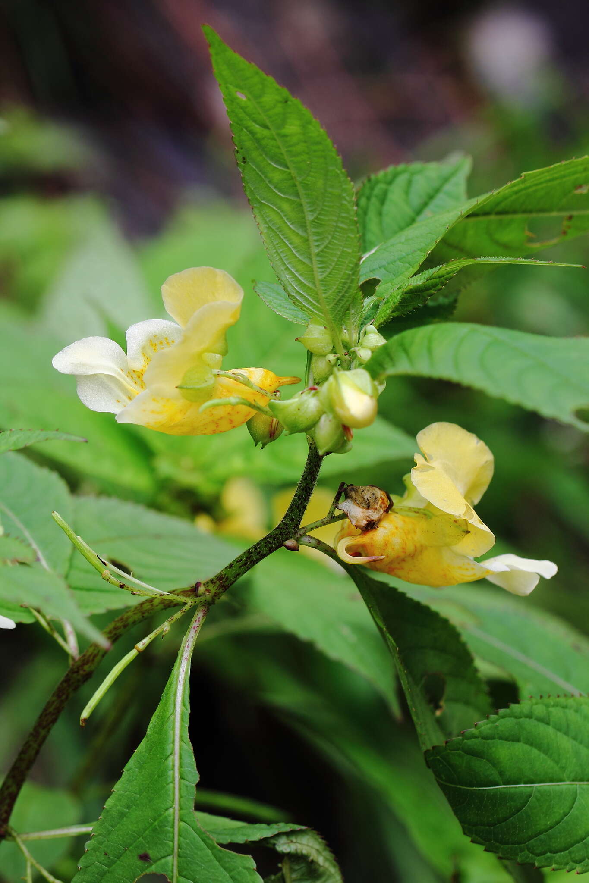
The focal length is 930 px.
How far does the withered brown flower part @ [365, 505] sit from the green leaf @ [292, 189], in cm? 4.8 cm
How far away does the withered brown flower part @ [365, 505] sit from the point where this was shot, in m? 0.142 m
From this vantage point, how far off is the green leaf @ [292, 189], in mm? 132 mm
